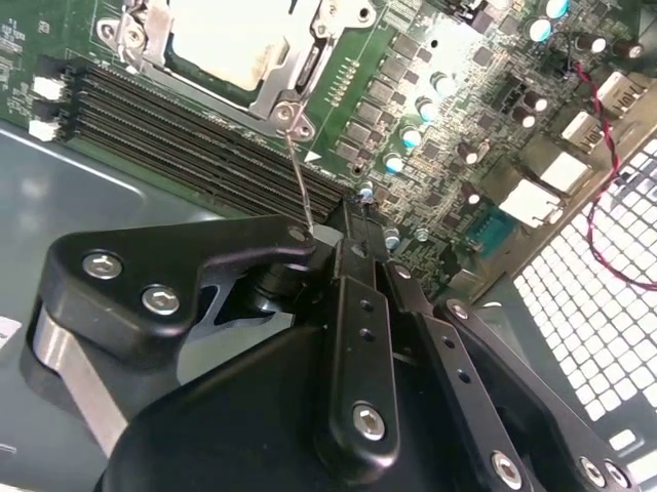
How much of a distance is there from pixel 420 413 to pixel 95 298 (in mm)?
61

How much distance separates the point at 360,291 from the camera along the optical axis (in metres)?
0.096

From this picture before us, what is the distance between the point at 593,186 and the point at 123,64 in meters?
0.210

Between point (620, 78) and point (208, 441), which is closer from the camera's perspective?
point (208, 441)

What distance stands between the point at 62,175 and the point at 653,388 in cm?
24.9

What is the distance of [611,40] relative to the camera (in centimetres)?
16.9

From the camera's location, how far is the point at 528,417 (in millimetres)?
91

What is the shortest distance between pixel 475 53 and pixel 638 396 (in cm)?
14.1

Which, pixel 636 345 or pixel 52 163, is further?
pixel 52 163

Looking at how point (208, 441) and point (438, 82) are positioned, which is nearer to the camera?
point (208, 441)

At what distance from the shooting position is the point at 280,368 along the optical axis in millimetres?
74

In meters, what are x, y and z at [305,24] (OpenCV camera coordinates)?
(-0.009, -0.089, 0.164)

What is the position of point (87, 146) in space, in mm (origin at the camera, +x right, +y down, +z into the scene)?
(-118, -48, 199)

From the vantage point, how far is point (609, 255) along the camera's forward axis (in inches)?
5.95

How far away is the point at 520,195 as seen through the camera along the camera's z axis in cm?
17.8

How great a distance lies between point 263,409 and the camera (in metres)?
0.064

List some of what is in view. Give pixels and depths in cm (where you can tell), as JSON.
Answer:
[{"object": "silver cpu cover", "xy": [300, 64], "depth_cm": 17.3}, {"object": "thin wire locking lever", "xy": [299, 174]}, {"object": "pale cpu", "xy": [221, 39], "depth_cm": 16.6}]

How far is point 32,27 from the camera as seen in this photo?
6.80 inches
